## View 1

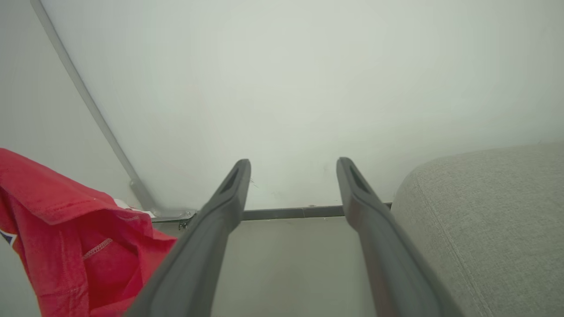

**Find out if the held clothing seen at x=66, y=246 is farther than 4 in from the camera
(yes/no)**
yes

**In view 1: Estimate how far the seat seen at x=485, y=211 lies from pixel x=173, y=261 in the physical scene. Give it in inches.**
about 12.8 in

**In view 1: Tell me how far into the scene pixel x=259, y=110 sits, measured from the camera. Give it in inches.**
about 25.1 in

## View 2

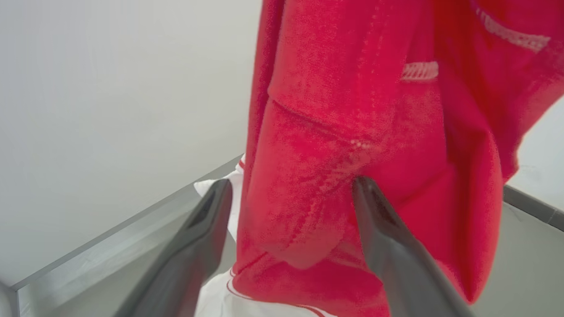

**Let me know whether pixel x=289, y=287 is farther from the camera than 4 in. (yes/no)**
yes

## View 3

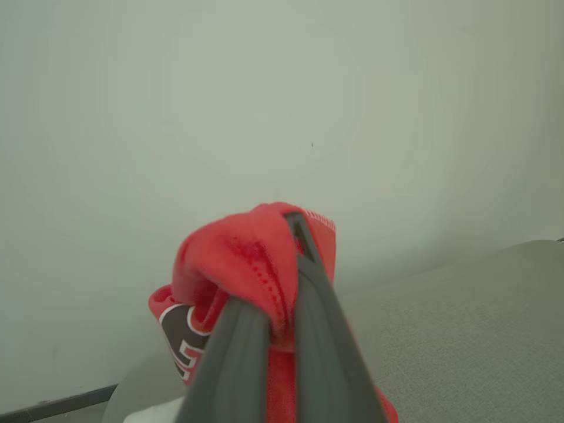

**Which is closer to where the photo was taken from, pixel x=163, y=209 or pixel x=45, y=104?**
pixel x=45, y=104

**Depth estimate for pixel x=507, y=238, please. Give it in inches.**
about 43.1 in

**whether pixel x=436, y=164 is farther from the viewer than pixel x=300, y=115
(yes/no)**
yes

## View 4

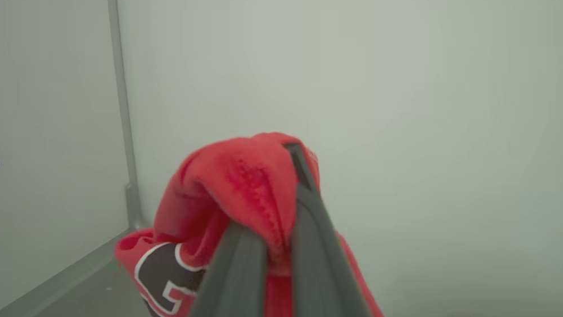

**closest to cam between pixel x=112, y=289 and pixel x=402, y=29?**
pixel x=402, y=29

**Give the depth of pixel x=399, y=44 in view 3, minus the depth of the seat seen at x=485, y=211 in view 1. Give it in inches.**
14.3 in

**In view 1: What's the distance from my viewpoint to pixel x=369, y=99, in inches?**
about 22.0 in

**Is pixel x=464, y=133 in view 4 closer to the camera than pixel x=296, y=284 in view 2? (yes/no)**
no

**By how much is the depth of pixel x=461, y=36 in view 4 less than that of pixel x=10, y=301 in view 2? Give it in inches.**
6.0 in

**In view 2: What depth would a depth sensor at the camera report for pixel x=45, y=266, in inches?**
about 27.4 in

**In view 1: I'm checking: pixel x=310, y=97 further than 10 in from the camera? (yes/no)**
yes

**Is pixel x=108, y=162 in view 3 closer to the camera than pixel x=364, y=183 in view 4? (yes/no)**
yes

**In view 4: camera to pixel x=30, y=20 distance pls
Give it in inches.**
about 24.2 in

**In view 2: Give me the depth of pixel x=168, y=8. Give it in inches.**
about 24.0 in

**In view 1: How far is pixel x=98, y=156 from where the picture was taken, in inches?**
about 29.3 in

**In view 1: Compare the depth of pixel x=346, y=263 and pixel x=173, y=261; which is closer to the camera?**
pixel x=173, y=261

